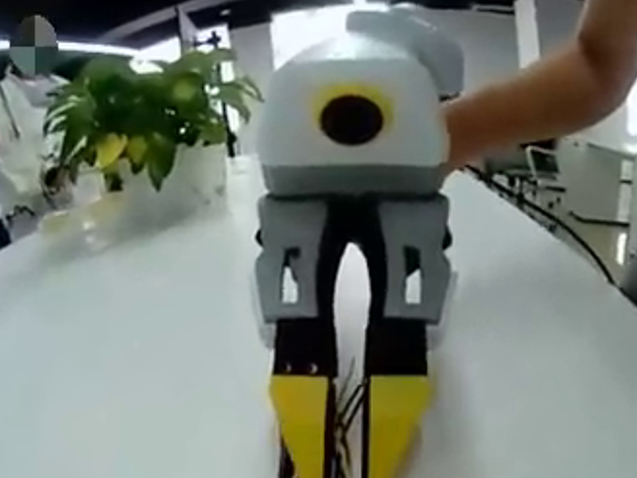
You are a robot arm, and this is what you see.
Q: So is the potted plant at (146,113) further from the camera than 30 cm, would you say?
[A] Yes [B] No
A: A
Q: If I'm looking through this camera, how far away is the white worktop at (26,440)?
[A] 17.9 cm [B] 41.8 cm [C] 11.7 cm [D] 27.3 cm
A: A
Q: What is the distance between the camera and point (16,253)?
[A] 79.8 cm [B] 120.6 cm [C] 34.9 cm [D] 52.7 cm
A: A
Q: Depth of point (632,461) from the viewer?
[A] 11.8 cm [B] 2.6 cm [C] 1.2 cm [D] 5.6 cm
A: A
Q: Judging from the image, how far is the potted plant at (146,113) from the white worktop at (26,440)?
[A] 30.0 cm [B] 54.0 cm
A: B
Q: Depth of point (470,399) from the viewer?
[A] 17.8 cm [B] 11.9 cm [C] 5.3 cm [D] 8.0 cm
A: A
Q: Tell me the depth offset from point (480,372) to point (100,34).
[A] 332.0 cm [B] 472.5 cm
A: B
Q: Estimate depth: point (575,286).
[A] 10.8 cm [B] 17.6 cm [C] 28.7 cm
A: C
